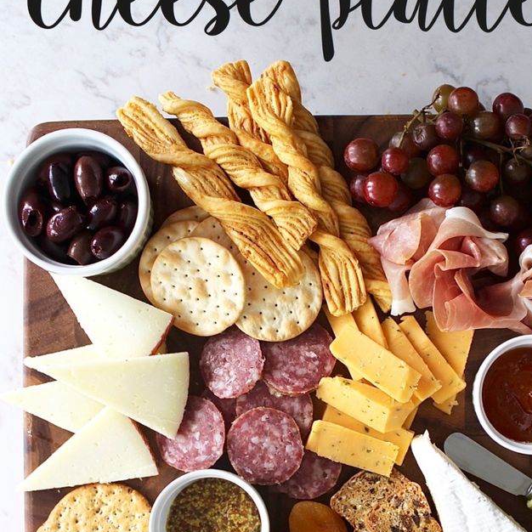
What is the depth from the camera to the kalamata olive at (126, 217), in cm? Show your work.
Edge pixels: (135, 200), (127, 235)
Real span parallel to the image plane ~ 2.1 cm
Apparent span = sqrt((135 - 127)**2 + (235 - 200)**2) = 36 px
Focal length ~ 1040 px
Distance = focal length * real span / apparent span = 1040 * 2.1 / 36 = 60.7 cm
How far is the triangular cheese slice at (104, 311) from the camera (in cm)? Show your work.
Edge pixels: (51, 276), (170, 325)
Real span parallel to the image plane ~ 7.7 cm
Apparent span = sqrt((170 - 51)**2 + (325 - 276)**2) = 129 px
Distance = focal length * real span / apparent span = 1040 * 7.7 / 129 = 62.1 cm
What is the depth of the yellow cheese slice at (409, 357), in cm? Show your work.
Edge pixels: (388, 318), (428, 397)
Real span parallel to the image plane ~ 5.4 cm
Apparent span = sqrt((428 - 388)**2 + (397 - 318)**2) = 89 px
Distance = focal length * real span / apparent span = 1040 * 5.4 / 89 = 63.1 cm
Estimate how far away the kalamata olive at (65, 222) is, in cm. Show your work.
Edge pixels: (62, 207), (62, 243)
Real span parallel to the image plane ~ 2.0 cm
Apparent span = 243 - 207 = 36 px
Distance = focal length * real span / apparent span = 1040 * 2.0 / 36 = 57.8 cm
